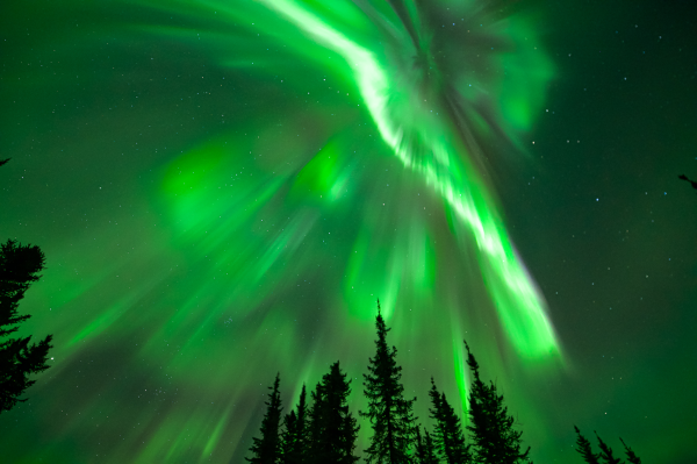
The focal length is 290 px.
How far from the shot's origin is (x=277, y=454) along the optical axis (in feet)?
72.5

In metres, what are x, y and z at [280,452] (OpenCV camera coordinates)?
(-5.26, 17.09, 22.41)

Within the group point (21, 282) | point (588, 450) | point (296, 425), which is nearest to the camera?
point (21, 282)

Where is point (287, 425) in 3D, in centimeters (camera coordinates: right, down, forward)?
(-513, 1623, 2436)

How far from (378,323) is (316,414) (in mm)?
9996

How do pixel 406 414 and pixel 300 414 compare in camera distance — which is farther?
pixel 300 414

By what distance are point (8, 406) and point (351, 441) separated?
18.4 metres

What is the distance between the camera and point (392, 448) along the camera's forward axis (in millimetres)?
15680

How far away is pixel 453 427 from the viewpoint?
25312 mm

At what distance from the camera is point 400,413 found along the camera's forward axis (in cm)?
1652

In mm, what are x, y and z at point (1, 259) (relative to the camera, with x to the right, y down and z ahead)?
(-18236, 1466, 15219)

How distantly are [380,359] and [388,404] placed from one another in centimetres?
239

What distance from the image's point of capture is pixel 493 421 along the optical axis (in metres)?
21.6

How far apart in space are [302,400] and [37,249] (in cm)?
2153

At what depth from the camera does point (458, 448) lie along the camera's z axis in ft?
78.7

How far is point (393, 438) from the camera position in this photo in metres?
15.9

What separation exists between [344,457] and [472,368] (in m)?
13.8

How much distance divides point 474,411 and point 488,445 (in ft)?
6.90

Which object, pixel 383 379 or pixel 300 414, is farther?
pixel 300 414

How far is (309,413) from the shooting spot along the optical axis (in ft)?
83.7

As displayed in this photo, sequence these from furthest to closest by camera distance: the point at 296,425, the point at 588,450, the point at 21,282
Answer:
the point at 588,450, the point at 296,425, the point at 21,282

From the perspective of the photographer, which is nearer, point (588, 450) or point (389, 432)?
point (389, 432)

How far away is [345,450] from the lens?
1717 centimetres
